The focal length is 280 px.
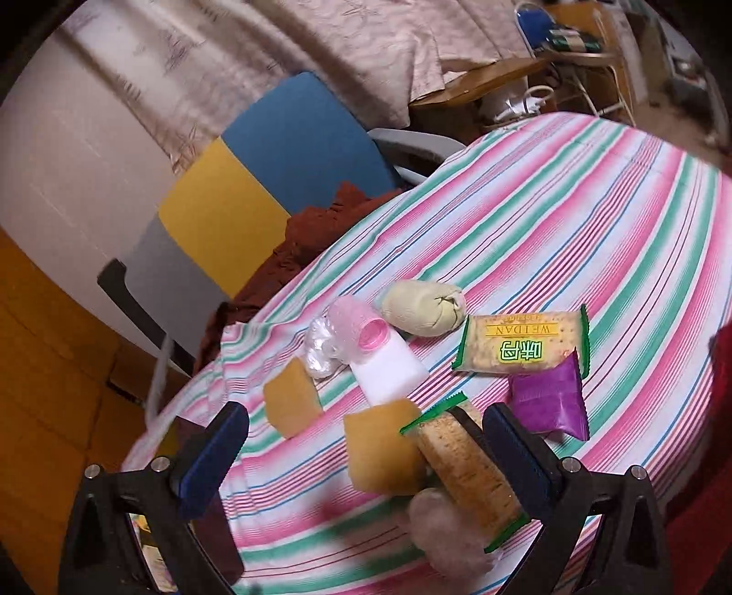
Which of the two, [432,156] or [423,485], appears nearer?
[423,485]

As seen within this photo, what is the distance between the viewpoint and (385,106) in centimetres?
71.3

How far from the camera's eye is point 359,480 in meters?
0.18

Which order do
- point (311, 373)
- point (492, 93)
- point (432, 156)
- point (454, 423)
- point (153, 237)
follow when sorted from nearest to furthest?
point (454, 423), point (311, 373), point (432, 156), point (492, 93), point (153, 237)

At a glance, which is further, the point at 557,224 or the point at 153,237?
the point at 153,237

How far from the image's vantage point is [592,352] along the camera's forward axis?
157mm

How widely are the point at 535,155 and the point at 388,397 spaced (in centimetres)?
38.2

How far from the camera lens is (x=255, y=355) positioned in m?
0.41

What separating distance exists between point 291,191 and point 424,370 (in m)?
0.80

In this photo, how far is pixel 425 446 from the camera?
164 mm

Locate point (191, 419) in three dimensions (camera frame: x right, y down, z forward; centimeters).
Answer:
(-33.5, 19.3, 44.5)

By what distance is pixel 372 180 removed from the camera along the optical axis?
85.5 centimetres

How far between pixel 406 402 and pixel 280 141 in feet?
2.90

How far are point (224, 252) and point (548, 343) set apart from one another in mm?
978

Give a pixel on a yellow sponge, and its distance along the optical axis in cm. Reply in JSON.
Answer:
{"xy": [384, 446], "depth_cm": 18.1}

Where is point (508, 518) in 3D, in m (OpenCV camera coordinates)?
(0.077, 0.106, 0.108)

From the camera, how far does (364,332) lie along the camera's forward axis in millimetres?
244

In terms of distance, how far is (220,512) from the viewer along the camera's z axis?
0.25 meters
